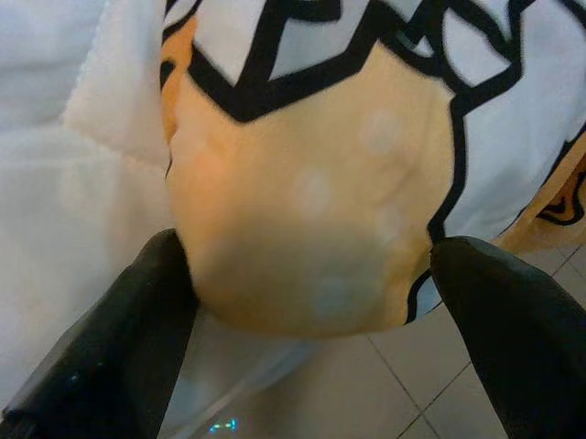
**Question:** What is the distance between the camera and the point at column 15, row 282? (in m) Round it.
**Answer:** about 0.08 m

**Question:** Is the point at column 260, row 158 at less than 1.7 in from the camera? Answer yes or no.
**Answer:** no

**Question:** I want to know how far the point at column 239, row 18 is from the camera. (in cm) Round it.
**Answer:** about 7 cm

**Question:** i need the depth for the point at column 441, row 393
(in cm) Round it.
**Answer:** about 72 cm

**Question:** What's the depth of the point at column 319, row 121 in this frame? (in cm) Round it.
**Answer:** about 8 cm

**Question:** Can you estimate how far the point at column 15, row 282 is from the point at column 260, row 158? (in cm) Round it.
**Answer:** about 6 cm

